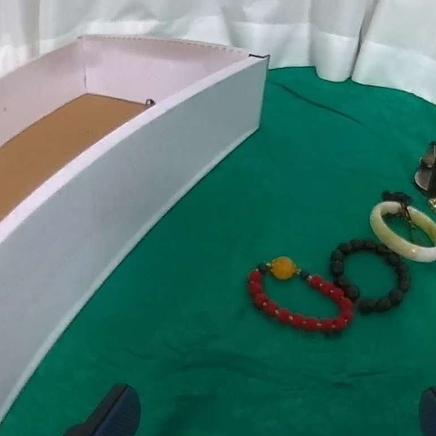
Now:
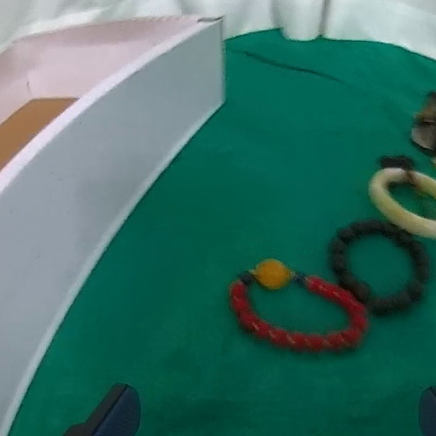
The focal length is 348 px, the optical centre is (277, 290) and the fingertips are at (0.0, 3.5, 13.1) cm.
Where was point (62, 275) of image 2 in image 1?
[105, 253]
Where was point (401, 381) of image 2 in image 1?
[375, 363]
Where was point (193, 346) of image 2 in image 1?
[213, 311]
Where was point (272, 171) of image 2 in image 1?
[292, 191]
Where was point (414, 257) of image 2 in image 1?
[398, 273]
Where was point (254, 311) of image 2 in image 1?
[265, 293]
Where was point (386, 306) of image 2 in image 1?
[371, 306]
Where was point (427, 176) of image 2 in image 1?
[419, 211]
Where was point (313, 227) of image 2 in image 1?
[320, 239]
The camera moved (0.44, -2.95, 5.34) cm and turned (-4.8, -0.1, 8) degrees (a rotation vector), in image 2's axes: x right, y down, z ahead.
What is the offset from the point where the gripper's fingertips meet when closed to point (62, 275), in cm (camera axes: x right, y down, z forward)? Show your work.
In image 1: (105, 253)
Lens distortion: too large to triangulate
Depth ≈ 18.1 cm
Right of the camera ≈ -13.0 cm
Down from the camera ≈ -0.9 cm
Offset = (right, down, depth) - fingertips = (-13.0, -0.9, 18.1) - (0.0, 3.5, 13.1) = (-13.0, -4.4, 5.0) cm
Between the fingers? no
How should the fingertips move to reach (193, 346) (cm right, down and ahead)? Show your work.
In image 1: (213, 311)
Lens distortion: small
Without the rotation = (213, 311) rotated by (4.8, 0.1, -8) degrees = (215, 291)
Shift in y = 291 - 346 = -55 px
Pixels from centre = 291 - 290 = 1 px
Depth = (focal length × move down - pixels from centre × move ahead) / shift = (348 × (-2.95) - 1 × 5.34) / (-55) = (-1026.6 - 5.34) / (-55) = -1031.94 / (-55) = 18.8 cm
Right of the camera = (x - centre x) × depth / focal length = (193 - 277) × 18.8 / 348 = -4.5 cm
Down from the camera = (y - centre y) × depth / focal length = (346 - 290) × 18.8 / 348 = 3.0 cm
Offset = (right, down, depth) - fingertips = (-4.5, 3.0, 18.8) - (0.0, 3.5, 13.1) = (-4.5, -0.5, 5.7) cm
Between the fingers? no
